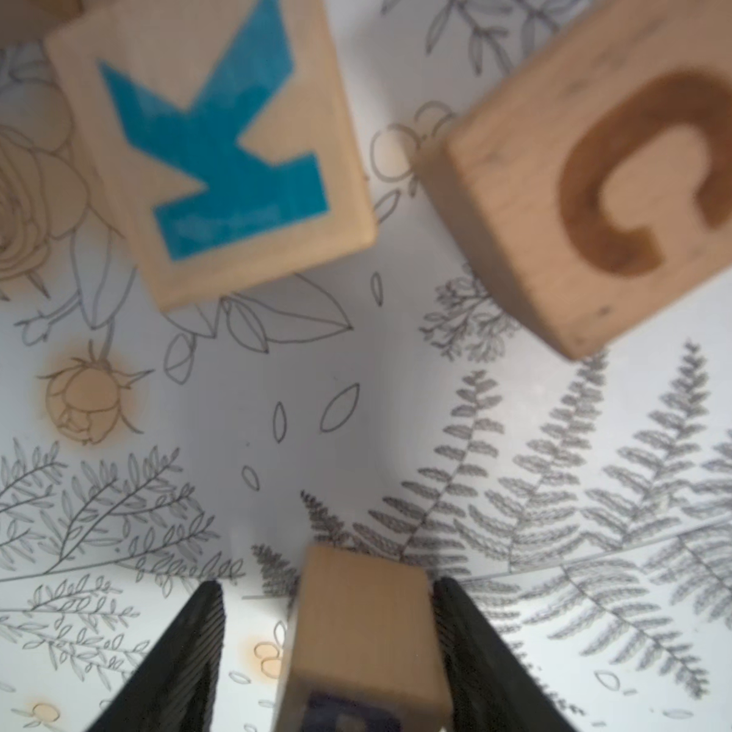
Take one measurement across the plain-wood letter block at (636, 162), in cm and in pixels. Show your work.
Real size ~ 2.9 cm
Edges: (557, 37), (709, 276)
Size in the image = sqrt((709 - 557)**2 + (276 - 37)**2) = 283 px
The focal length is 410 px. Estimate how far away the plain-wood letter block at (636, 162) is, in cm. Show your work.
Depth = focal length * real size / size in the image = 410 * 2.9 / 283 = 4.2 cm
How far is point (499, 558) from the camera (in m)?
0.096
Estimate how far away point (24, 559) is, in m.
0.108
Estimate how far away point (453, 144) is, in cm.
4.3
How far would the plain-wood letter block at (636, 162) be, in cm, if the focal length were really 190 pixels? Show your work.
Depth = focal length * real size / size in the image = 190 * 2.9 / 283 = 1.9 cm
